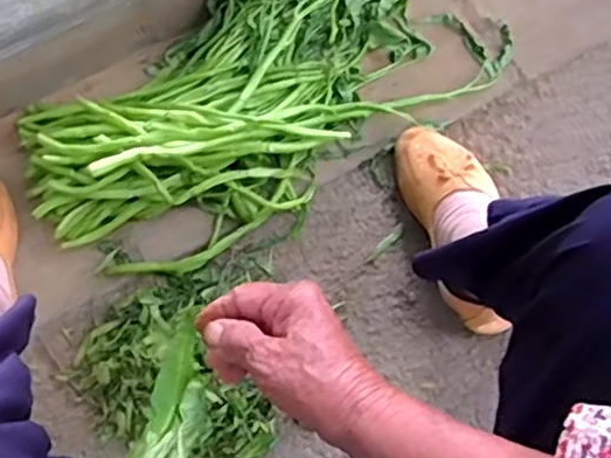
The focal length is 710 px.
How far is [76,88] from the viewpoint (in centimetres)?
80.8

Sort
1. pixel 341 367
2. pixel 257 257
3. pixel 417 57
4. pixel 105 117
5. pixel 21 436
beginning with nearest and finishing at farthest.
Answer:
pixel 341 367 < pixel 21 436 < pixel 105 117 < pixel 257 257 < pixel 417 57

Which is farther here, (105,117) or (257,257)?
(257,257)

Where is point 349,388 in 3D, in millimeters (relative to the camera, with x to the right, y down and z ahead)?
(21, 83, 379)

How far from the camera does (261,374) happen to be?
1.287ft

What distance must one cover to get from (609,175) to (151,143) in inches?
20.04

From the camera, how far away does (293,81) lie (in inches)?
31.65

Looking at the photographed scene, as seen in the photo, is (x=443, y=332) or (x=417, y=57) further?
(x=417, y=57)

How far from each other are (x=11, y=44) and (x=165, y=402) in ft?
1.47

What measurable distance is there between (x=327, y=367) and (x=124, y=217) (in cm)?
43.7

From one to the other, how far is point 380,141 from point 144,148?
28.4 cm

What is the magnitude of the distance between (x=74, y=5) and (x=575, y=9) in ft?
2.03

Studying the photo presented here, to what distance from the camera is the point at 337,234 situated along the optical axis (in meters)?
0.80

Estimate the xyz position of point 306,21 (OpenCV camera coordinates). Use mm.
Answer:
(-1, -245, 838)

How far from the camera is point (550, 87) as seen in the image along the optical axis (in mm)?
876

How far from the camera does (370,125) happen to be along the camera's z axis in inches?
32.41

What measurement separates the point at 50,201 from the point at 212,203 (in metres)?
0.18

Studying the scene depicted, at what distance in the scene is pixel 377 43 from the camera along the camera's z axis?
2.853 ft

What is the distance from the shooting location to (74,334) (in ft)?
2.42

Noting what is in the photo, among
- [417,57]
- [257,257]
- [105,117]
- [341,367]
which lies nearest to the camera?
[341,367]

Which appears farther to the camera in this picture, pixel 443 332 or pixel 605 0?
pixel 605 0

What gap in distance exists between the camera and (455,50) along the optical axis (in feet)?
2.87

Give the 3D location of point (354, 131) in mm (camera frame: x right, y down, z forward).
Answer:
(54, -114, 836)
